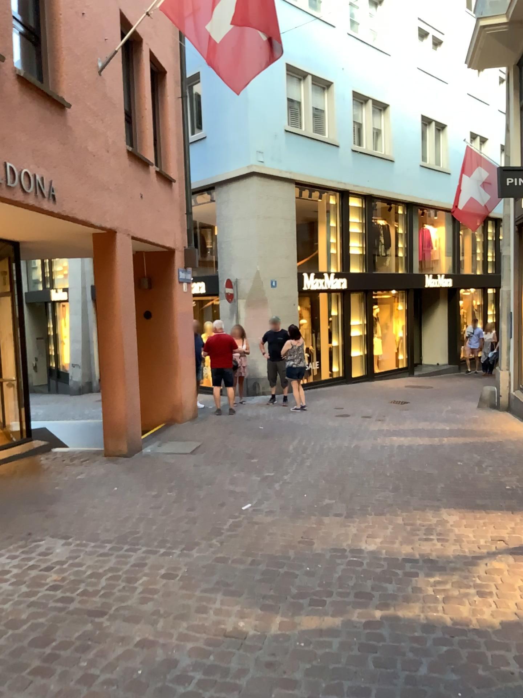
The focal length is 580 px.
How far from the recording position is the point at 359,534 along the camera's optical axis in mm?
3936

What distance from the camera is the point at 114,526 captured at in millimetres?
4082

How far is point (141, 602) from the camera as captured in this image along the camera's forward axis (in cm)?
288

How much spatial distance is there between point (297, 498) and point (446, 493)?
1247mm

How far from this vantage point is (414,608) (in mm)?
2820

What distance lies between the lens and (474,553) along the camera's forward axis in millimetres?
3516

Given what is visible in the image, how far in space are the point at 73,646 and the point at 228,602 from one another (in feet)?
2.55

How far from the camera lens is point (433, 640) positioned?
8.21ft

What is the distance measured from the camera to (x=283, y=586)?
3111mm

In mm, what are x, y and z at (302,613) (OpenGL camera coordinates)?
(202, -1304, -2793)

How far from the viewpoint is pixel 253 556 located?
11.7 ft

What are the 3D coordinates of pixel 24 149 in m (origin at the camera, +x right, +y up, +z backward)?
(-1.88, 1.52, -4.64)

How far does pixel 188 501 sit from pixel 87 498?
82cm

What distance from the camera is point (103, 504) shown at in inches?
181

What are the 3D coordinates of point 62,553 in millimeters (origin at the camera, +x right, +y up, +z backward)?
(-1195, -1281, -3518)
